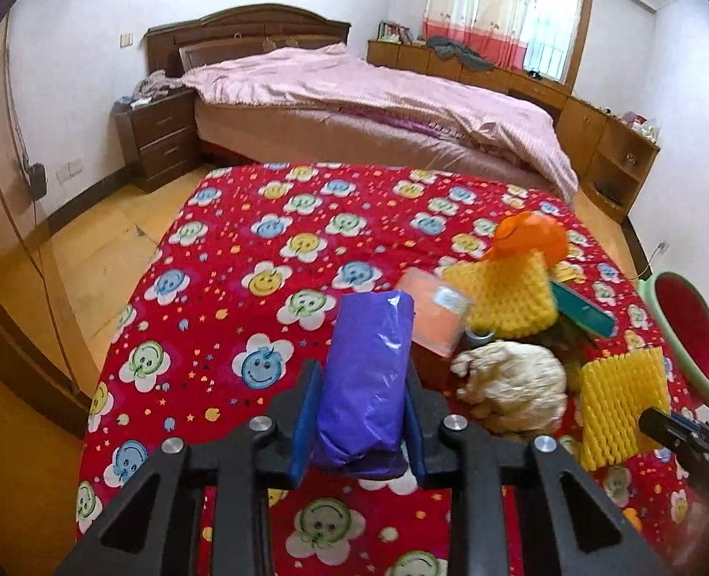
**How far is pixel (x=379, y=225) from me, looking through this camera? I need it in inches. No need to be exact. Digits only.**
12

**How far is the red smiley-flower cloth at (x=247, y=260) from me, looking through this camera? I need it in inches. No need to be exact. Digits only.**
10

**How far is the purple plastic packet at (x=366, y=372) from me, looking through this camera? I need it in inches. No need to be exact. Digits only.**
4

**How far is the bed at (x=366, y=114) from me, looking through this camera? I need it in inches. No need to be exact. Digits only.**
38

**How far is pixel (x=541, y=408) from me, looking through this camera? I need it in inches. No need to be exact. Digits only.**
5

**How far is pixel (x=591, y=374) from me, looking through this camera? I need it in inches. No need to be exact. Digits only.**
6

